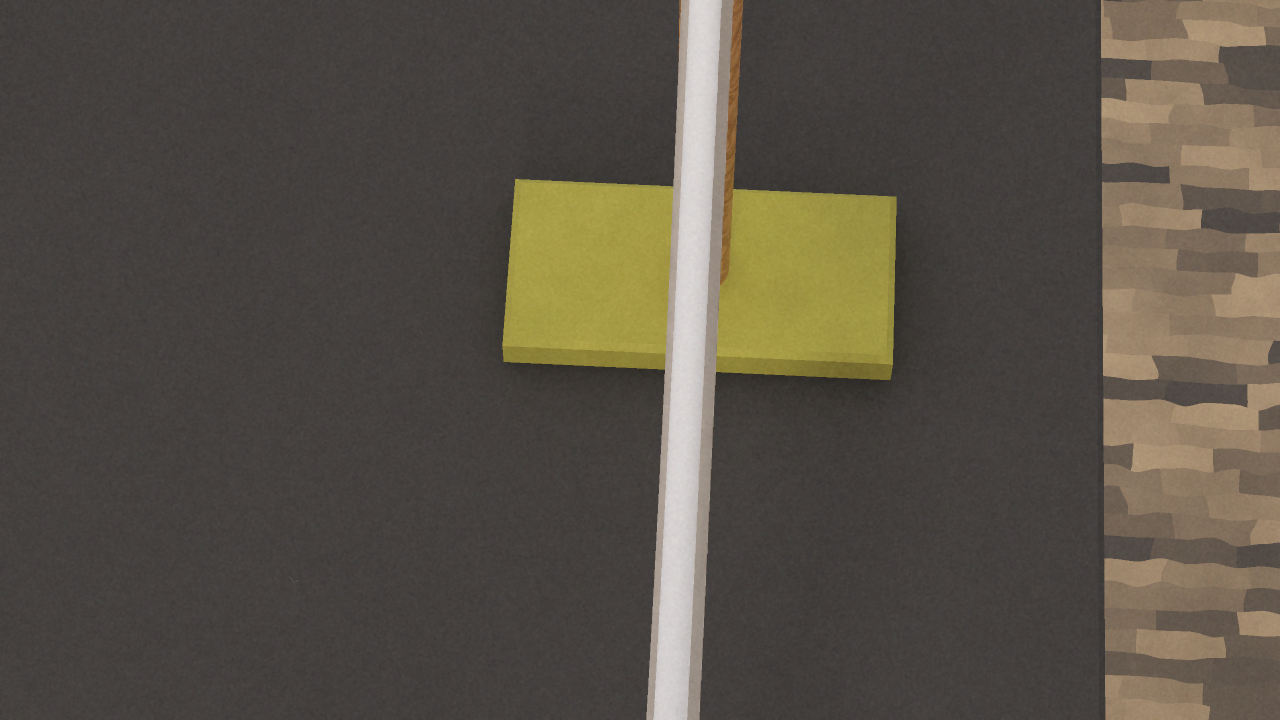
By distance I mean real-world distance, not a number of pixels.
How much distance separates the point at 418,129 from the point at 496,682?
7.14 inches

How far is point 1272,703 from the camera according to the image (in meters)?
1.76

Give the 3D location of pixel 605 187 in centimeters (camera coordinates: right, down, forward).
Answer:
(-1.0, -5.2, 100.8)

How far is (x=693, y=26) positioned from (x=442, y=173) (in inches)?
14.22

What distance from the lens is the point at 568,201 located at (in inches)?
39.59

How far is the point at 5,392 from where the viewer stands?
39.19 inches

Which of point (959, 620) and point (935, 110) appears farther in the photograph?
point (935, 110)

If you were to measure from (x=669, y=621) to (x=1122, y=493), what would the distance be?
1186 mm

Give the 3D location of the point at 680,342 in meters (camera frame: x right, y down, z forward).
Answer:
(0.008, -0.003, 0.670)

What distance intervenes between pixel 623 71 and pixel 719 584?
0.17 metres

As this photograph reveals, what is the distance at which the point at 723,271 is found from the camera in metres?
0.99

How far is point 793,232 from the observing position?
1001mm

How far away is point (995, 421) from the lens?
0.99m

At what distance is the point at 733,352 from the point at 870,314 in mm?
42

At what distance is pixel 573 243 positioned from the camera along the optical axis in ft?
3.28

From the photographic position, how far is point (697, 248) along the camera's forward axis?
0.67m

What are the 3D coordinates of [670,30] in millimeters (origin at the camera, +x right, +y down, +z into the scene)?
(9, -102, 1048)

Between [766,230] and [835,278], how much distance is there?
0.03m

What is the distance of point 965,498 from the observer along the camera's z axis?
3.218 ft
